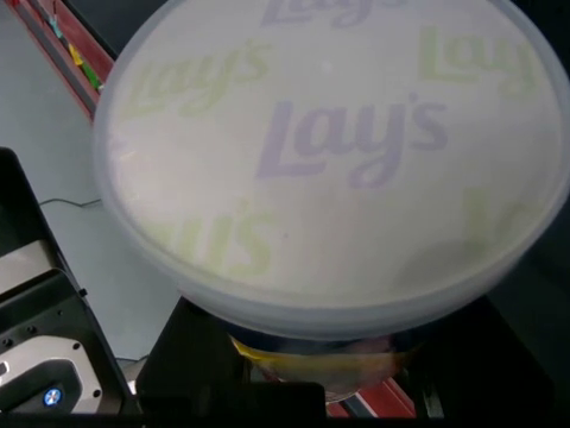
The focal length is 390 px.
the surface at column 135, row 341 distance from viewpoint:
1186 mm
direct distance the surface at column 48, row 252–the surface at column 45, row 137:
1296 mm
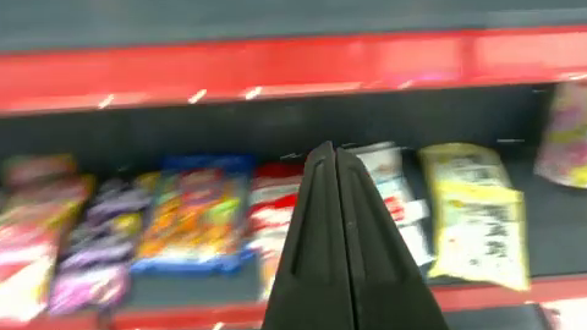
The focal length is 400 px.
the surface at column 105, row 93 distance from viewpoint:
307 mm
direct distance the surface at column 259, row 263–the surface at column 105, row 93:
391 mm
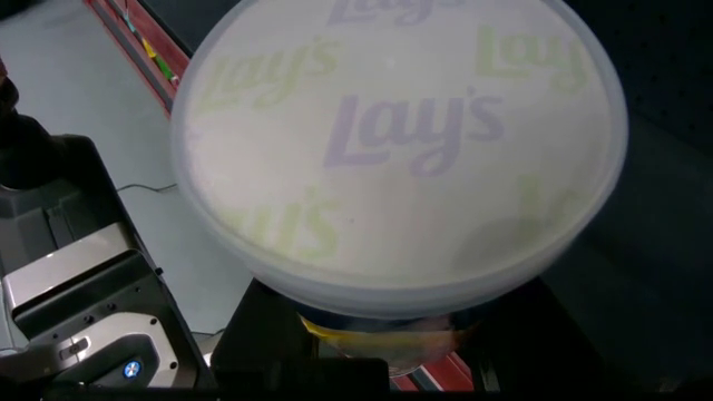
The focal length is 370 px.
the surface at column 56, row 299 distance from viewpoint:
443 mm
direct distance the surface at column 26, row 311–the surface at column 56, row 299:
30 mm
